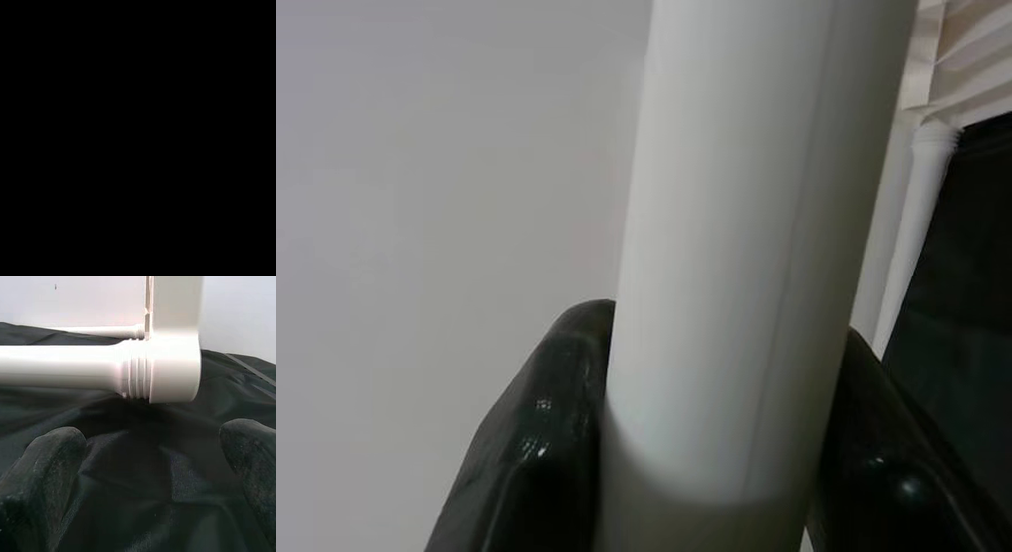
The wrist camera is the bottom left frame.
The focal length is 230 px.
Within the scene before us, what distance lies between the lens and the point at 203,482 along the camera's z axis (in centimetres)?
14.0

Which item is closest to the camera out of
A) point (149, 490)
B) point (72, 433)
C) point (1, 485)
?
point (1, 485)

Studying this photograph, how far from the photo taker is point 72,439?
0.285 feet

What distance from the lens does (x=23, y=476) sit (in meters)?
0.06

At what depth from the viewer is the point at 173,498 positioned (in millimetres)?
125

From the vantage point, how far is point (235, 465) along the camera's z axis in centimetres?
9.1

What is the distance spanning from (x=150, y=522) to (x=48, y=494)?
62mm

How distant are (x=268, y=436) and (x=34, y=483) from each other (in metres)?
0.07

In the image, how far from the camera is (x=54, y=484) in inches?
2.72

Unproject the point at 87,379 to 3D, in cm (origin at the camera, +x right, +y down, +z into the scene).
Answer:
(-3.4, -2.3, 15.5)

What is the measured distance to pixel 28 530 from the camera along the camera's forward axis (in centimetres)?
5.8

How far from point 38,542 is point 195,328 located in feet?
0.50

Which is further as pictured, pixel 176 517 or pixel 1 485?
pixel 176 517

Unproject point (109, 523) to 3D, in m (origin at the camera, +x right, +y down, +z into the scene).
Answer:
(-0.013, 0.050, 0.107)

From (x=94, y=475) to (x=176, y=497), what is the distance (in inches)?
1.82

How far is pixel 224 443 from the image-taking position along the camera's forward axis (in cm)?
9.9

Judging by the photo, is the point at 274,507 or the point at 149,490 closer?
the point at 274,507

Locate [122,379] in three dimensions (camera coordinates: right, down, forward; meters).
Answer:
(-0.010, -0.022, 0.152)

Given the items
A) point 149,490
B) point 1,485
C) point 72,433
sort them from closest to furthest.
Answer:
point 1,485 → point 72,433 → point 149,490

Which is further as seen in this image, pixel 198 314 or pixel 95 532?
pixel 198 314

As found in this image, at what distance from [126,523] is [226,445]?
0.06 metres

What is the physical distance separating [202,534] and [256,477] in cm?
4.9

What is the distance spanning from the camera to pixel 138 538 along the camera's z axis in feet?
0.34
